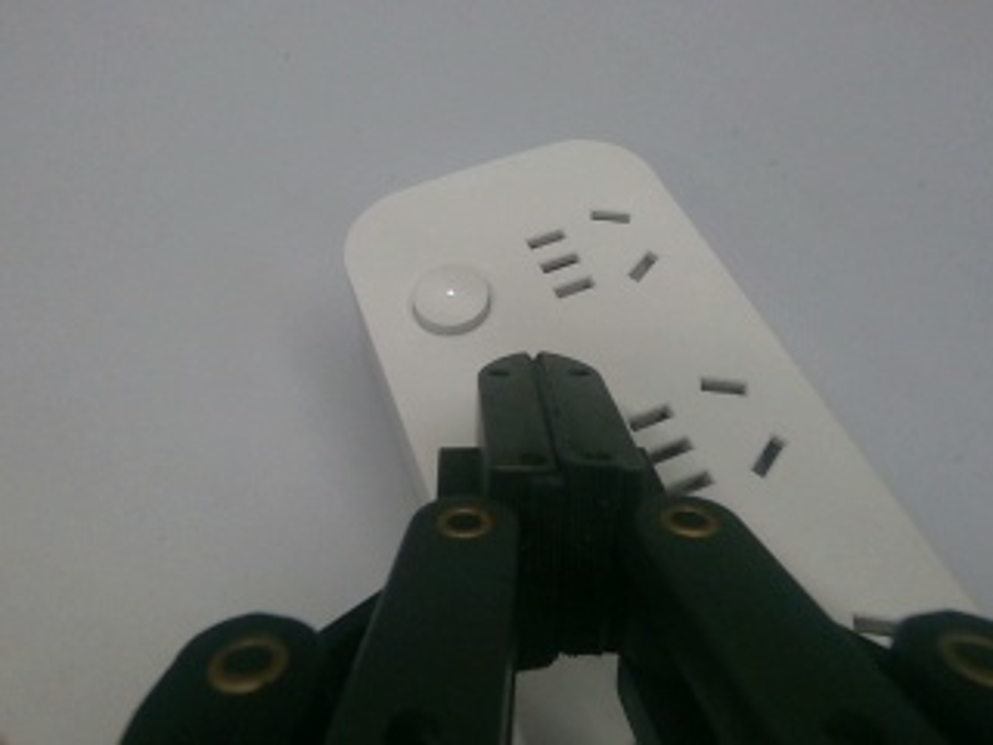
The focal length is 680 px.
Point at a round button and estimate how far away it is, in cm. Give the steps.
Location: (451, 296)
Edges: (411, 301), (488, 301)
Apparent span = 488 - 411 = 77 px
Physical span ≈ 1.5 cm
Distance from the camera = focal length × physical span / apparent span = 680 × 1.5 / 77 = 13.2 cm
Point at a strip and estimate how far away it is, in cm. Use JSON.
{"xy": [575, 290], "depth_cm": 13.6}
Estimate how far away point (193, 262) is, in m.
0.181
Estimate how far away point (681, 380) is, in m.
0.122
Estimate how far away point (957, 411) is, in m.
0.152
